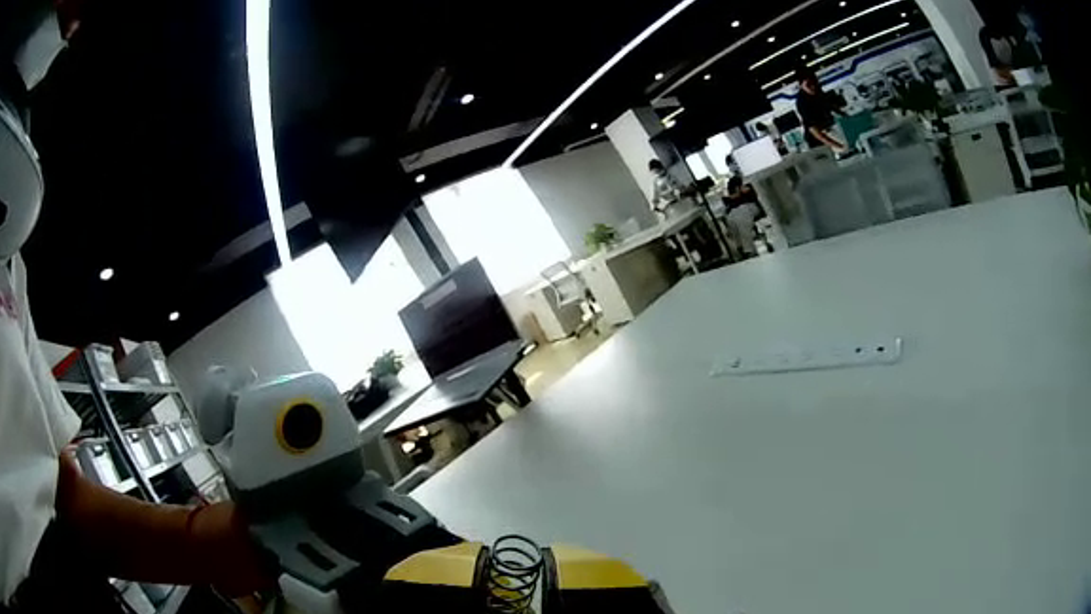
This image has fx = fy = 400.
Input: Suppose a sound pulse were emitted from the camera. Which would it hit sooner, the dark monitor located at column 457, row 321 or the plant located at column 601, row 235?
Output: the dark monitor
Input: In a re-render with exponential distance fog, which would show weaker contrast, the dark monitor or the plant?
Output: the plant
